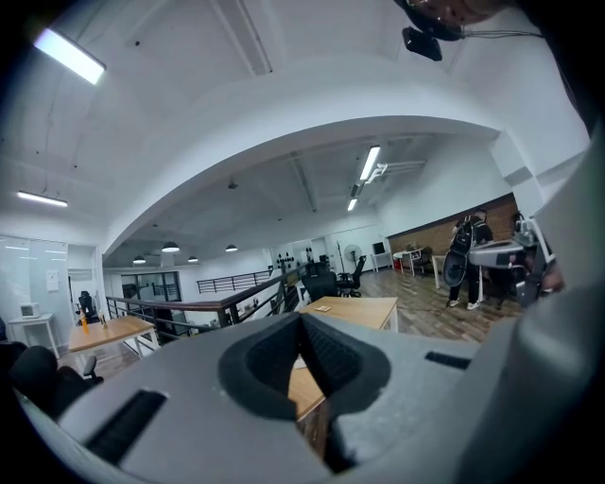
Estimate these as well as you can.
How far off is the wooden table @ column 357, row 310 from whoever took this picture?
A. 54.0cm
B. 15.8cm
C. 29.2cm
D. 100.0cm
D
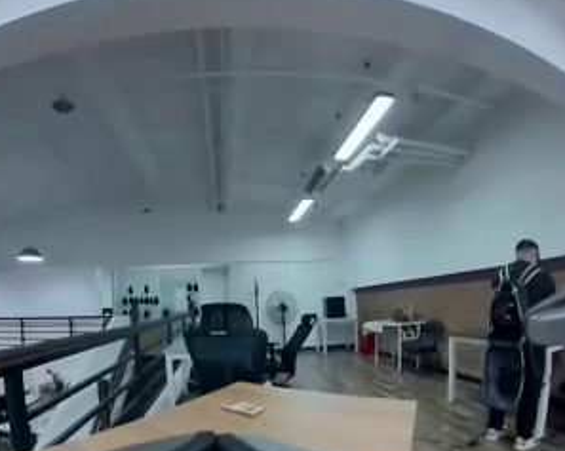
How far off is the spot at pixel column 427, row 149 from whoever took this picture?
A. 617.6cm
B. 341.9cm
B
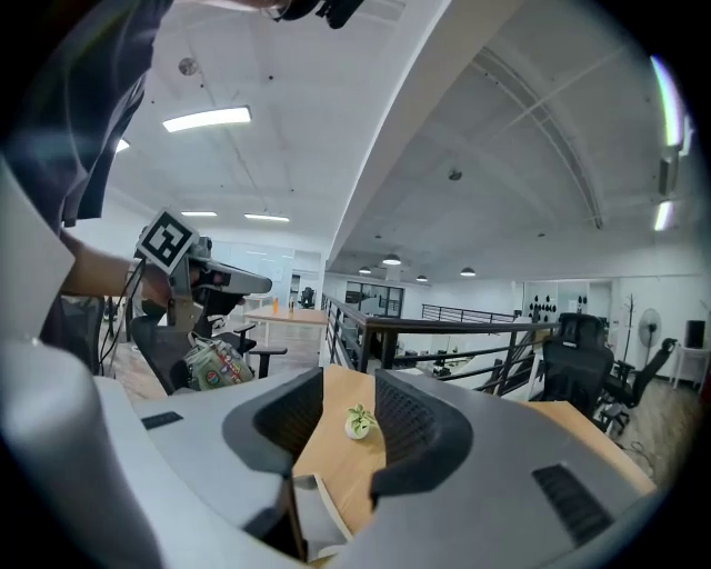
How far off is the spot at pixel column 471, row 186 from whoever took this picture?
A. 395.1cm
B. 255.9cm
B
